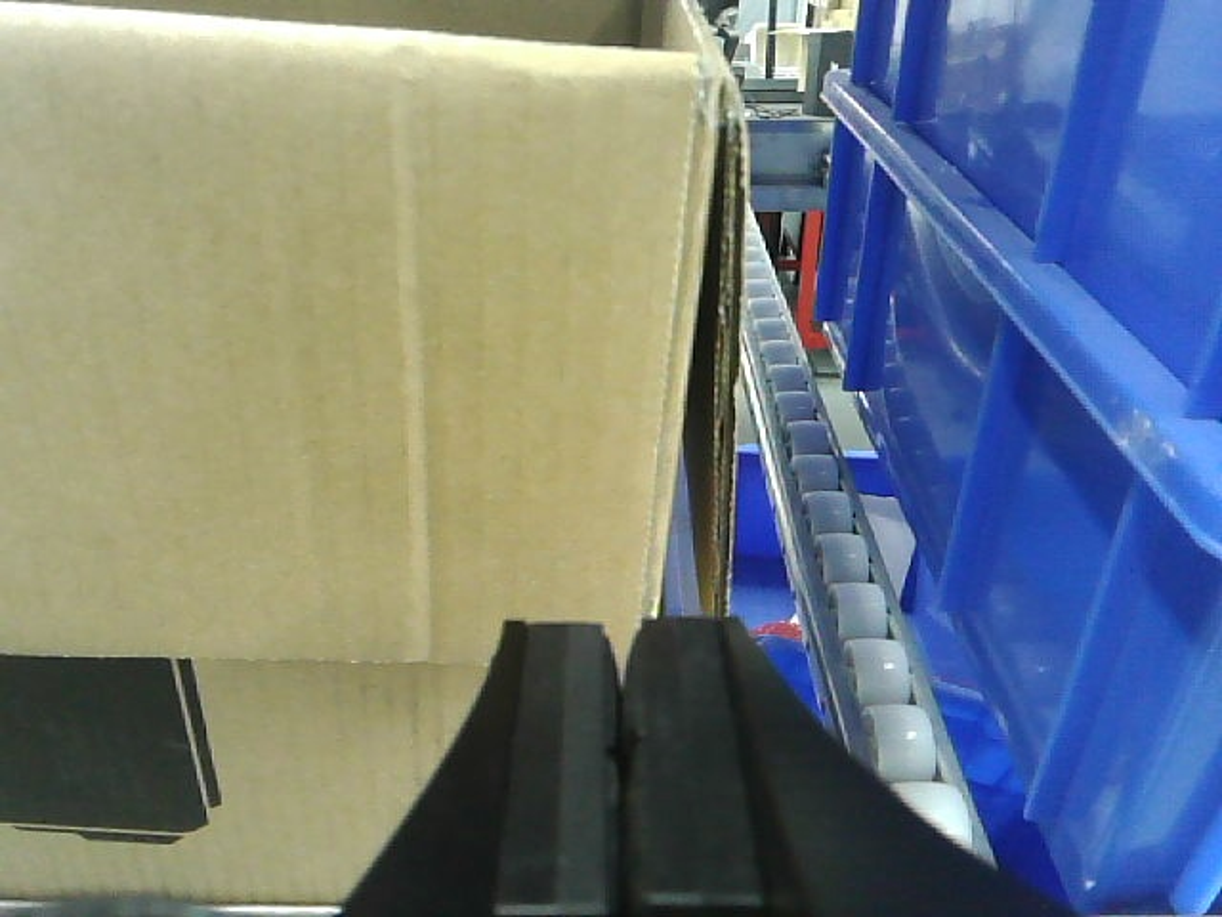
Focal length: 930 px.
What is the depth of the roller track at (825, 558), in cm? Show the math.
True size ≈ 4.6 cm
Opposite edges: (788, 572), (874, 540)
Apparent size = √((874 - 788)² + (572 - 540)²) = 92 px
Distance = focal length · true size / apparent size = 930 · 4.6 / 92 = 46.5 cm
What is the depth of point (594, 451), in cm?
18.1
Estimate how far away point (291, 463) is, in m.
0.18
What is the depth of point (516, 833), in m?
0.07
